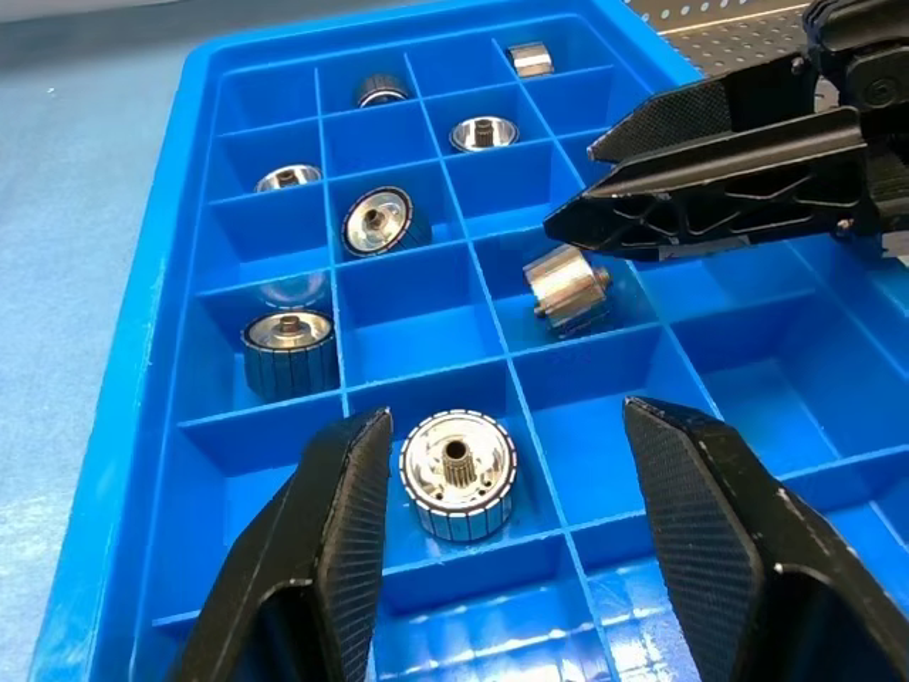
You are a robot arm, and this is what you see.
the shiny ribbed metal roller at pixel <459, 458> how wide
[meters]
0.033
